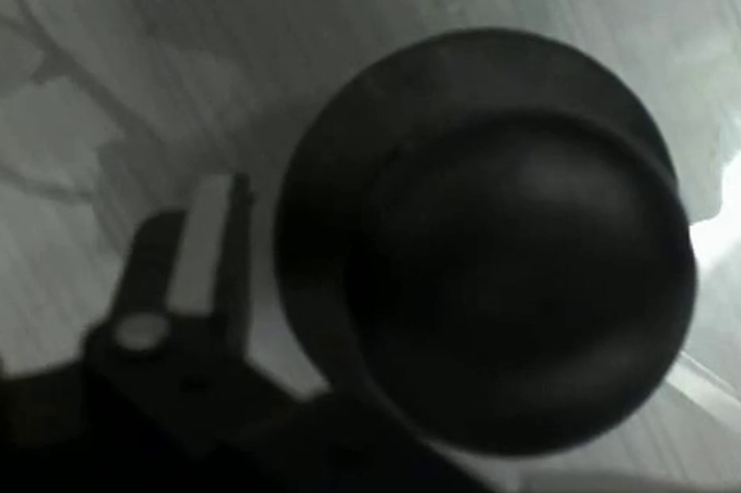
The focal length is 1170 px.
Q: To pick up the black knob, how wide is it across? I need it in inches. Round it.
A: My estimate is 2 inches.
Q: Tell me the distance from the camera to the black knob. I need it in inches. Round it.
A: About 5 inches.
